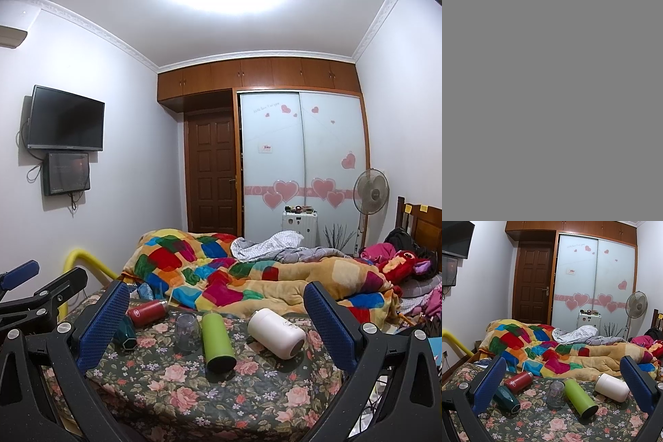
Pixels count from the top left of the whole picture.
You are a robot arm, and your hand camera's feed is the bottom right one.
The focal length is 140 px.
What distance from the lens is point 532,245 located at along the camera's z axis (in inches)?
102.88

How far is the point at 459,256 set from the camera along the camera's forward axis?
1.016 metres

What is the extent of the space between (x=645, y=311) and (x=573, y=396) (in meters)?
2.035

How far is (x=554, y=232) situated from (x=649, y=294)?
1964 mm

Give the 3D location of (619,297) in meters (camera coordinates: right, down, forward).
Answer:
(1.219, -0.608, 2.201)

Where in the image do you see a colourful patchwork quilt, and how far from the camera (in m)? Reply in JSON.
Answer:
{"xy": [554, 353], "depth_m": 0.930}

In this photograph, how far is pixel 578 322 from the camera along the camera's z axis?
2.081 metres

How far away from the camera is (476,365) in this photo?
0.773 meters

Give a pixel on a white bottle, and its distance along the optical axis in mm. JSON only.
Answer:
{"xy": [612, 387], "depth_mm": 443}

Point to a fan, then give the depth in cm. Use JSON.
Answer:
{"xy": [637, 304], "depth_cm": 170.7}

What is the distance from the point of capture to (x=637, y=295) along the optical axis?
1688 mm

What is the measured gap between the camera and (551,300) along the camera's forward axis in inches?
90.39

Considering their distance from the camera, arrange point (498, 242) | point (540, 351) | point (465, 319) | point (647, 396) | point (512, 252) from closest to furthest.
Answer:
point (647, 396)
point (540, 351)
point (465, 319)
point (498, 242)
point (512, 252)

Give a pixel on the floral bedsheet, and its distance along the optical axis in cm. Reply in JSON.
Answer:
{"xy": [554, 426], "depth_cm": 35.9}

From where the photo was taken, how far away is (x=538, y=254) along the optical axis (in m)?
2.661

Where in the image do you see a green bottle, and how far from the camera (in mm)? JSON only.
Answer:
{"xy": [580, 397], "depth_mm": 416}

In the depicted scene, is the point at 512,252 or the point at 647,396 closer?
the point at 647,396

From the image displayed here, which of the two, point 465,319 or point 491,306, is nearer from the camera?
point 465,319

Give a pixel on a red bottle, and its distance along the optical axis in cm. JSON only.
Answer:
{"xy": [518, 381], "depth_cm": 49.5}

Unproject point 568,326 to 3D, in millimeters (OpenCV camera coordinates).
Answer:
(285, -91, 2432)

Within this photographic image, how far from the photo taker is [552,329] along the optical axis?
137.3 cm

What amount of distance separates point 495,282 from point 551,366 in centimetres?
205.3

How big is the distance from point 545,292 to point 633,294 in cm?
184.5
